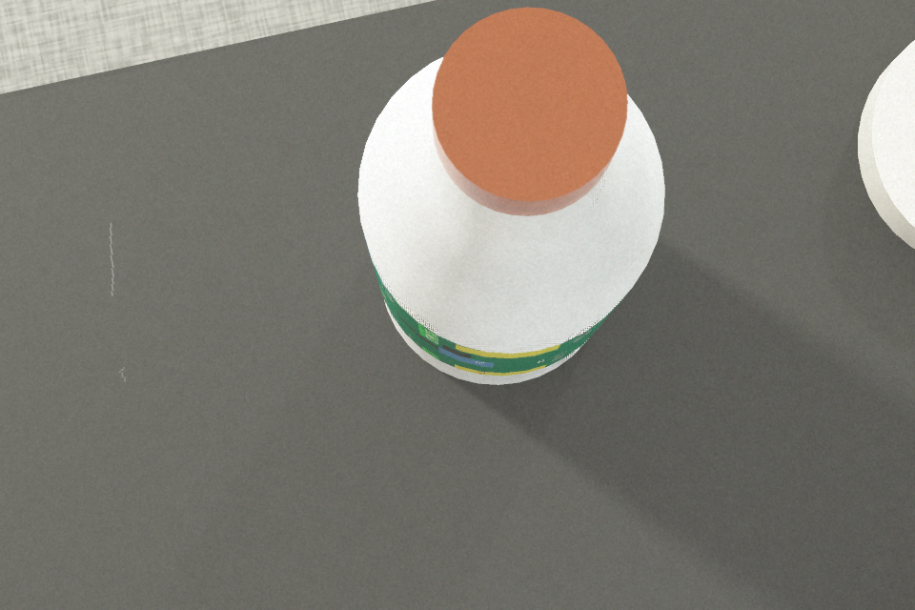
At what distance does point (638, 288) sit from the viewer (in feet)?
1.838

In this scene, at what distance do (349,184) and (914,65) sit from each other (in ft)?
0.483

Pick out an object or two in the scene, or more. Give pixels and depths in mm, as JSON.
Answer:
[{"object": "bottle", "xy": [510, 197], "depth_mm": 329}]

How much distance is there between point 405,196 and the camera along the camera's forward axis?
39.7 cm

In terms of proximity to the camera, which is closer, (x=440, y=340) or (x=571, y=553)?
(x=440, y=340)

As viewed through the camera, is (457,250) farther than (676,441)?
No

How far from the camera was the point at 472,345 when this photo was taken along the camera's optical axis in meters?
0.435

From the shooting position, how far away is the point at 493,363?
0.476 meters

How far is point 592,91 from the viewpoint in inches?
13.01

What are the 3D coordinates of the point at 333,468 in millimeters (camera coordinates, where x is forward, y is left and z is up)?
(555, 32, -42)

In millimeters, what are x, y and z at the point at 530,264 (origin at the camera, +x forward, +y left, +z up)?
(388, -13, 7)

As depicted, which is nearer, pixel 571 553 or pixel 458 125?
pixel 458 125

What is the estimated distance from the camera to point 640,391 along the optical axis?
55.8cm

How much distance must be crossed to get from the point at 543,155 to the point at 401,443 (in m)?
0.235

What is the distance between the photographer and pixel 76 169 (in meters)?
0.562

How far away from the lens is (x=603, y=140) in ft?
1.082

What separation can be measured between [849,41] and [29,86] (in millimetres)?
777

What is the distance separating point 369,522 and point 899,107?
171 mm
